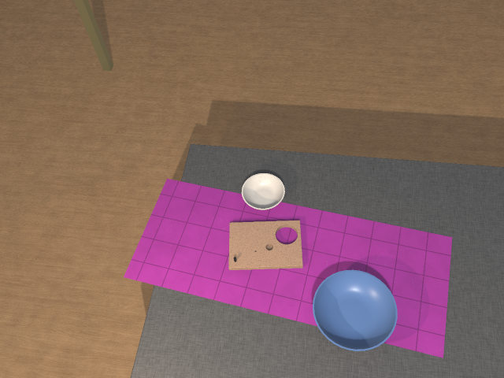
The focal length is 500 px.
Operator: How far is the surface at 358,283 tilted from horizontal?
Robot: 44°.
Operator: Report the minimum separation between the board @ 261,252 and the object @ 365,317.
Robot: 0.07 m.
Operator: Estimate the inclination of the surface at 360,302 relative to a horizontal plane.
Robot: 1°.
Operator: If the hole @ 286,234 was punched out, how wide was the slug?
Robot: 0.05 m.
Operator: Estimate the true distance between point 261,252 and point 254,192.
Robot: 0.16 m.
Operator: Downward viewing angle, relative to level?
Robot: 57°.
